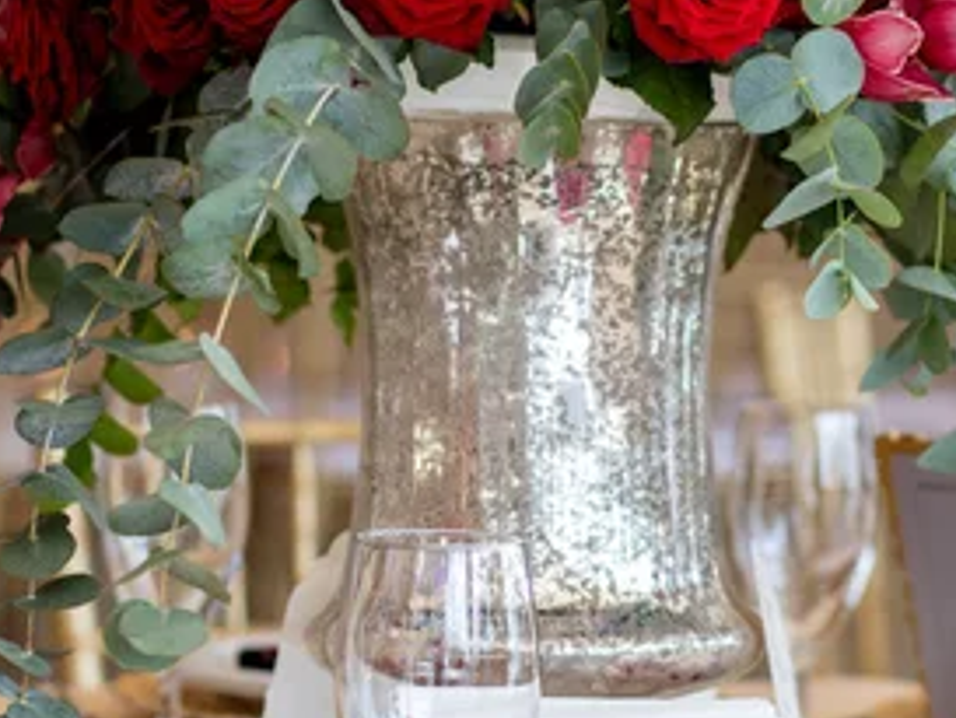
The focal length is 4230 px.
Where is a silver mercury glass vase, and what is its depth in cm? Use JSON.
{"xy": [555, 373], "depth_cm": 208.6}
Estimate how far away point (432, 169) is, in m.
2.086
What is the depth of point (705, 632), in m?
2.105
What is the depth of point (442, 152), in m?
2.079
